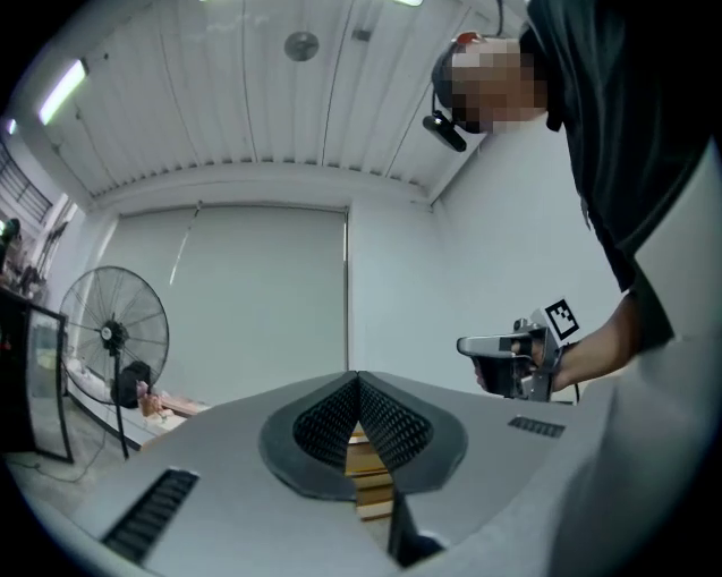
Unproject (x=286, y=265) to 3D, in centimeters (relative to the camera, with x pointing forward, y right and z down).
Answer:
(133.8, -61.8, -18.8)

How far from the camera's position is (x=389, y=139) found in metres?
1.222

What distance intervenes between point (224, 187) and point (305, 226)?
2.917ft

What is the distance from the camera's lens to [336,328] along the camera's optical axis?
1289mm

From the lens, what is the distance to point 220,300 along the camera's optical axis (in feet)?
3.677

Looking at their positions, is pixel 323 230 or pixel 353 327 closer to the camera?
pixel 353 327

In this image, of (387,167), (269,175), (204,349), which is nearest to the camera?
(204,349)

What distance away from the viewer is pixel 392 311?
4.177 feet

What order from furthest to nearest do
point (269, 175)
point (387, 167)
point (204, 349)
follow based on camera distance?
point (387, 167) > point (269, 175) > point (204, 349)

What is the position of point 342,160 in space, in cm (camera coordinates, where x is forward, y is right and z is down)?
(140.9, -17.0, -123.2)

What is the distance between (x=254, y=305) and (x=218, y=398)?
2.538 ft

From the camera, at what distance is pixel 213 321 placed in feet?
3.490

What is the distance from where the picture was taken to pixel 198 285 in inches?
43.27

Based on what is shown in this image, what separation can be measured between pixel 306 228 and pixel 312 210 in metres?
0.228

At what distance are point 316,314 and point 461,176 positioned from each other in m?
1.939

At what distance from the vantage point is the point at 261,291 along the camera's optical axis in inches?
48.34

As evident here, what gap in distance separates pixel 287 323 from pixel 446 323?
4.188 feet

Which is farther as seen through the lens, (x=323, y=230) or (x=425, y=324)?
(x=323, y=230)

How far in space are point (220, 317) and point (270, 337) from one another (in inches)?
17.23

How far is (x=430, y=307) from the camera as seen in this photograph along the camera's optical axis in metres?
1.357

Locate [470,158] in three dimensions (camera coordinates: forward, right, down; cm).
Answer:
(129.0, 110.2, -129.9)

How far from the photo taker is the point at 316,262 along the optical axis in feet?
4.627
